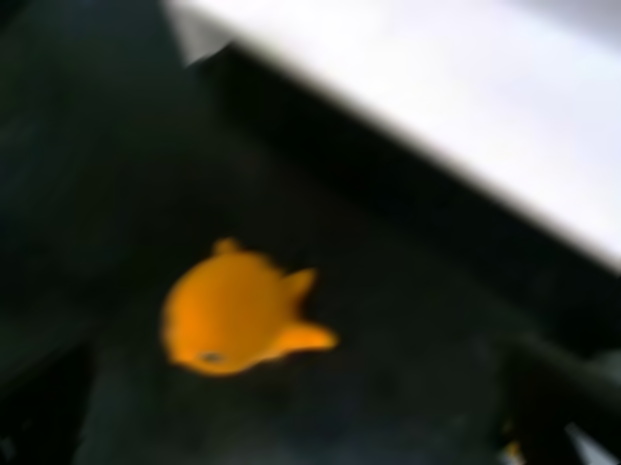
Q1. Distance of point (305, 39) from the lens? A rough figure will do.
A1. 317 millimetres

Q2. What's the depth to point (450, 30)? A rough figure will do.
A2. 313 millimetres

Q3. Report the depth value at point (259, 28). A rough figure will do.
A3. 325 millimetres

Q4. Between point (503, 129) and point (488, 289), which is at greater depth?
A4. point (488, 289)

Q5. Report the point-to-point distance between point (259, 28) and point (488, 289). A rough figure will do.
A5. 271 millimetres

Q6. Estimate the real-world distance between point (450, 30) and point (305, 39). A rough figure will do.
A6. 104 millimetres

